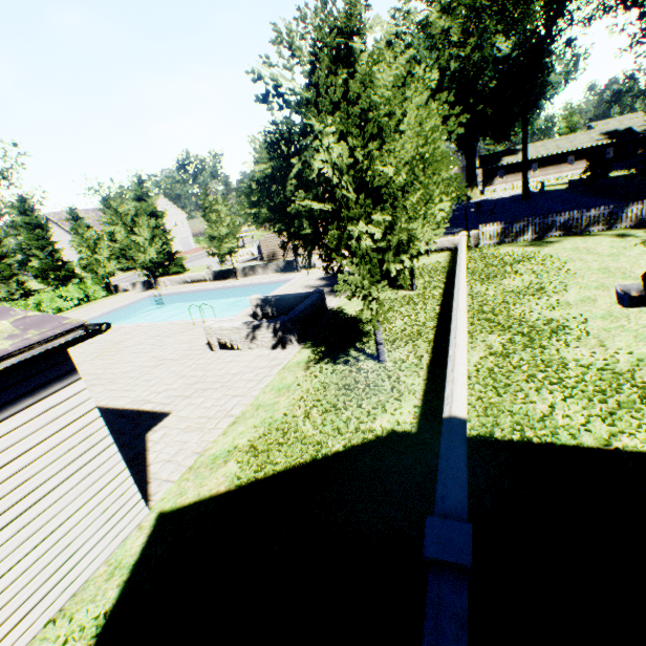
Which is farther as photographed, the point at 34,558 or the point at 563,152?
the point at 563,152

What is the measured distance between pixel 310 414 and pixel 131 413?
5352 mm

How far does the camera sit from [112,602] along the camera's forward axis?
14.7 feet

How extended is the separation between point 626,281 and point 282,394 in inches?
464

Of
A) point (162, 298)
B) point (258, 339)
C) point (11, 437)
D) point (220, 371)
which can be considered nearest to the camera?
point (11, 437)

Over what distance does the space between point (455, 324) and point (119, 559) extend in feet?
26.7

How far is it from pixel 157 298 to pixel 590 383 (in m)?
29.4

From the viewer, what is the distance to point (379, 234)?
7.14m

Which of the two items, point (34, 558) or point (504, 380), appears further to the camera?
point (504, 380)

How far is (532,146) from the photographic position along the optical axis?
58.4 meters

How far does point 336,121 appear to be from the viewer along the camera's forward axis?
257 inches

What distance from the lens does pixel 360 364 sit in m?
9.35

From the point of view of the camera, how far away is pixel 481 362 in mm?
8203

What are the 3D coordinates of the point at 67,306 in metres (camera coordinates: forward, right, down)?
(29.07, -22.06, -1.37)

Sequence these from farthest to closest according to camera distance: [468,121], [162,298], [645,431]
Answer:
1. [468,121]
2. [162,298]
3. [645,431]

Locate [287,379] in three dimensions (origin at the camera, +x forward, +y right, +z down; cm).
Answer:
(939, -99, 158)

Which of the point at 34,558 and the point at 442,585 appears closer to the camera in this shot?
the point at 442,585

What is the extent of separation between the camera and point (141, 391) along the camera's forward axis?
415 inches

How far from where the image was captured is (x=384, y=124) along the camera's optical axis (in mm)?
6495

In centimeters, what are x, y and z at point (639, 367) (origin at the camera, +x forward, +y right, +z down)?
(683, 646, 92)

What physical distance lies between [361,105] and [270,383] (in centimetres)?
692

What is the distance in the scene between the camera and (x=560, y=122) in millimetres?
68925

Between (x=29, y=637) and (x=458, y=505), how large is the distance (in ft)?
18.2
